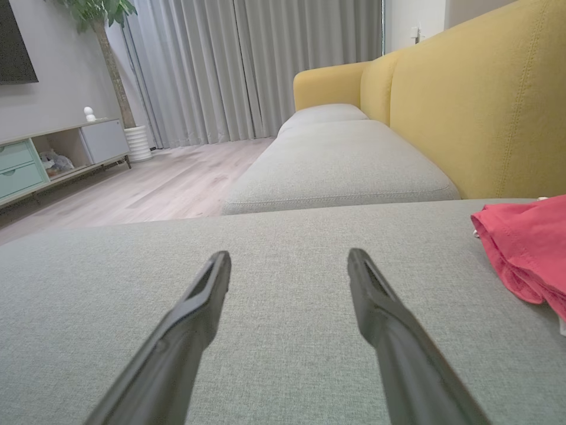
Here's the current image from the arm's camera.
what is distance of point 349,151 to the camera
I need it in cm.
84.1 centimetres.

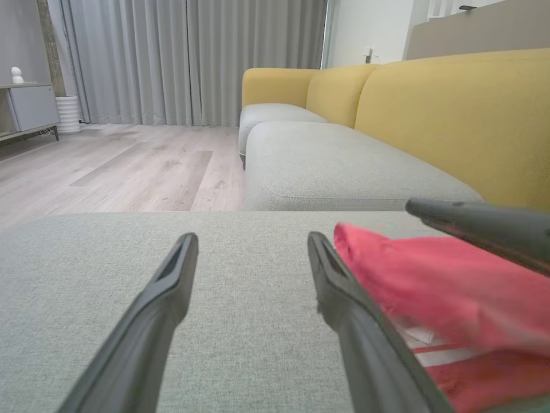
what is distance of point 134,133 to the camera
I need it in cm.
284.2 centimetres.

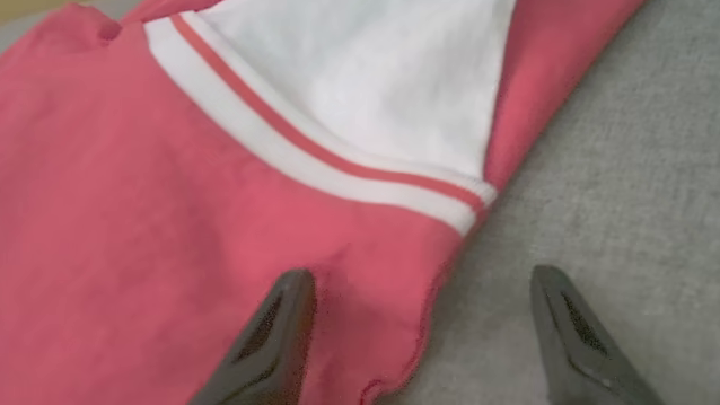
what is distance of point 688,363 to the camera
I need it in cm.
7.6 centimetres.

